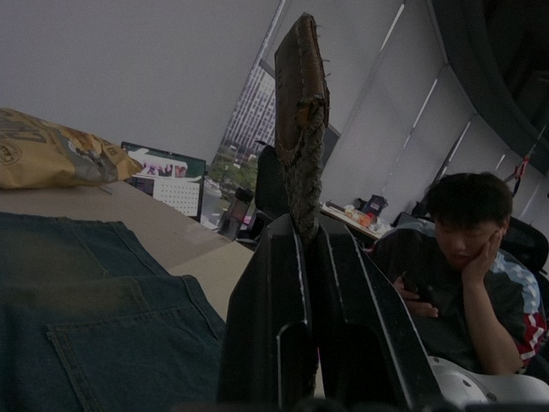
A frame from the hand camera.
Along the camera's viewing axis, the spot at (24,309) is 25.4 cm out.
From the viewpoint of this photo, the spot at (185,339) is 31.4 cm away.
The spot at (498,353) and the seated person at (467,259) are 22.6 cm apart.
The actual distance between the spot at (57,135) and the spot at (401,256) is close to 83.6 cm.
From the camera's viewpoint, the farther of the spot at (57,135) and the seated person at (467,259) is the seated person at (467,259).
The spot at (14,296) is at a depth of 26.2 cm.
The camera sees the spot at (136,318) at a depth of 30.8 cm.
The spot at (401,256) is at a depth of 92.2 cm.
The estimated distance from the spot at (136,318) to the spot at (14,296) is 9.6 cm.
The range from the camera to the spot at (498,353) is 77.2 cm.
